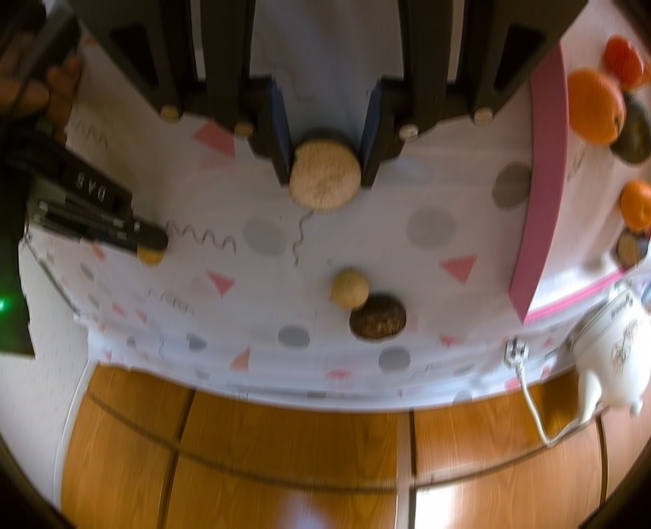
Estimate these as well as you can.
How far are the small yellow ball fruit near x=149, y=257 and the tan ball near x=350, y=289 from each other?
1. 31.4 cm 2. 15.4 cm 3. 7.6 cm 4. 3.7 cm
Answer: 2
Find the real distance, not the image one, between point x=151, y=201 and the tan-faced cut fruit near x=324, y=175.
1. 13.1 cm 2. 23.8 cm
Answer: 1
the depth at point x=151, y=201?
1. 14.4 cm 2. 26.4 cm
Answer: 1
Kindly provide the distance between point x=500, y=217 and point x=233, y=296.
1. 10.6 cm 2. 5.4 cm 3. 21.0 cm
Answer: 3
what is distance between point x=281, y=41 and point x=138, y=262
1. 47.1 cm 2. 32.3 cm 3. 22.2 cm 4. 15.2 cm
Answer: 3
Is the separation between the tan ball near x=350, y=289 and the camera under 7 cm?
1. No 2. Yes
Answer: 1
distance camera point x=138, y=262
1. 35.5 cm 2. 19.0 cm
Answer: 2
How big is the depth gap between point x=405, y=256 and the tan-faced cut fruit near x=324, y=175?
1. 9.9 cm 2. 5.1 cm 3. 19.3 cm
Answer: 2
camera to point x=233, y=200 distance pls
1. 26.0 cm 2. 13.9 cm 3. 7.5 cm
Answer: 2
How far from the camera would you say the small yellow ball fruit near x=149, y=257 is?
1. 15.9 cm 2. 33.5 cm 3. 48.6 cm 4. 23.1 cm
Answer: 1
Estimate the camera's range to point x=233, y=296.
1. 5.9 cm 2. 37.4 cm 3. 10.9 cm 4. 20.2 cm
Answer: 4
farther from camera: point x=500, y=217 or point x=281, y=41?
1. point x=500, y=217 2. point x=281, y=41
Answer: 1
